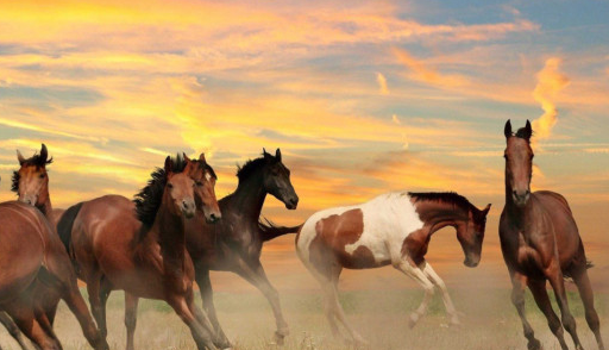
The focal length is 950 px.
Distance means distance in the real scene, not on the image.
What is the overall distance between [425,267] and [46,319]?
7.95 metres

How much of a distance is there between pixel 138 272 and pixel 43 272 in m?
1.61

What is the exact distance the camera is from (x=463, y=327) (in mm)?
20216

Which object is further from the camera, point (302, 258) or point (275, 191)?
point (302, 258)

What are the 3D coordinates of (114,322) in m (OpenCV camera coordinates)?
(-4.18, 3.24, 20.82)

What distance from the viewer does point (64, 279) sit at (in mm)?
11143

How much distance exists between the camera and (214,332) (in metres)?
13.1

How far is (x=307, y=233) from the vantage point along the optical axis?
18.5 metres

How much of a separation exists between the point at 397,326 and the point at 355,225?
340 centimetres

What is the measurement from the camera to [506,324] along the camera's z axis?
21.7 meters

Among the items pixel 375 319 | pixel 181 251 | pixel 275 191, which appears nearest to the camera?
pixel 181 251

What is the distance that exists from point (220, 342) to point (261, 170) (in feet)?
13.1

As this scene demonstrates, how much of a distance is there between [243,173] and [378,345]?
12.2ft

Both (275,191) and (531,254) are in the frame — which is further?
(275,191)

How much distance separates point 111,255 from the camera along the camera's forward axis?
1286cm

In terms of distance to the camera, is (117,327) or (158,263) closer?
(158,263)

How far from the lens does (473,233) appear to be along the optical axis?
17347 millimetres

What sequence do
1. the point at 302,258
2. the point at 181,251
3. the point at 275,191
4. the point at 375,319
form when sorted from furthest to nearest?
the point at 375,319
the point at 302,258
the point at 275,191
the point at 181,251

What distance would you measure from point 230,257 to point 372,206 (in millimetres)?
3787

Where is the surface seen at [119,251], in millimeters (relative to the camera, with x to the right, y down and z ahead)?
(-2489, 1033, 12714)

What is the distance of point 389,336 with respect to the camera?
17.8m

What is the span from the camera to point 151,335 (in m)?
18.3

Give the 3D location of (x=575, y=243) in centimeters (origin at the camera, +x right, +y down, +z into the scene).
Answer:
(407, 103, 1449)
